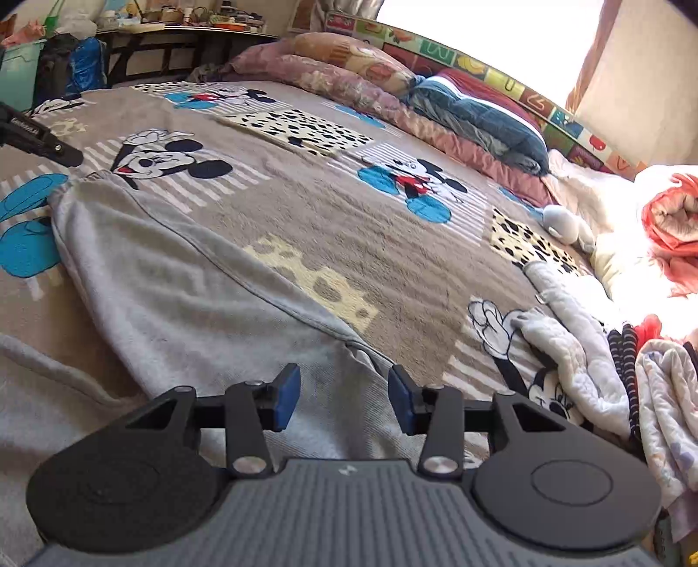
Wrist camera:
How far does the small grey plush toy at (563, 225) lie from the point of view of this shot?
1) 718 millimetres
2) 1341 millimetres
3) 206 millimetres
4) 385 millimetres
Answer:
1
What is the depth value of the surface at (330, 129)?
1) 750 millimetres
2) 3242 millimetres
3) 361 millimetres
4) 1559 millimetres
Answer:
1
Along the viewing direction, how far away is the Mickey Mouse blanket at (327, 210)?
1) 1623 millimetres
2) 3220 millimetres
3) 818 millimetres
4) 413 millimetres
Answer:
4
